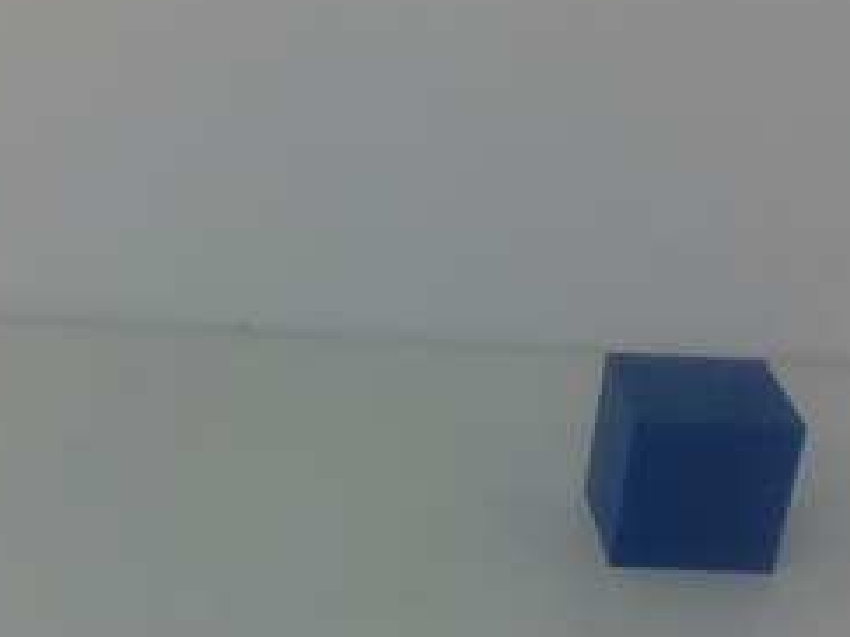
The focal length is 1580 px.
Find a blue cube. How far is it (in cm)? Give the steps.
Pixel: (697, 460)
Edges: (689, 567), (699, 357)
Size in pixels = √((699 − 689)² + (567 − 357)²) = 210 px
Physical size ≈ 6.7 cm
Distance = focal length × physical size / size in pixels = 1580 × 6.7 / 210 = 50.4 cm
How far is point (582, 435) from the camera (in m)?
0.574
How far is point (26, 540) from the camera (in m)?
0.499
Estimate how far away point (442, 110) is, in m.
0.595
